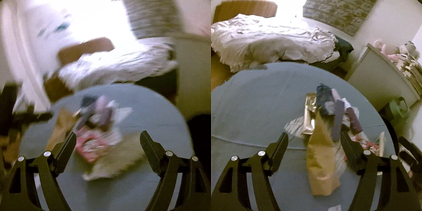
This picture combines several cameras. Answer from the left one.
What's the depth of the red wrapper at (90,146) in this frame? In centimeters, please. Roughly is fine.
The red wrapper at (90,146) appears at a camera distance of 18cm.

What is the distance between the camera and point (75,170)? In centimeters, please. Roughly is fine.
Looking through the camera, point (75,170) is about 16cm away.

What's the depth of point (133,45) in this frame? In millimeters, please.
Measured from the camera, point (133,45) is 2012mm away.

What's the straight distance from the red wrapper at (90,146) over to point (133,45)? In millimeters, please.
Point (133,45) lies at a distance from the red wrapper at (90,146) of about 2475mm.

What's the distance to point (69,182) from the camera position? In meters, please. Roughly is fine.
In camera coordinates, point (69,182) has a depth of 0.14m.

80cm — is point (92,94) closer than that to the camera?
yep

